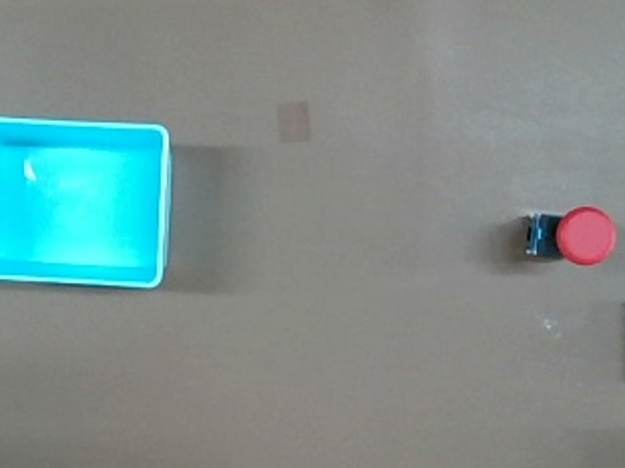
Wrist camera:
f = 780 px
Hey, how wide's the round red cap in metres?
0.038 m
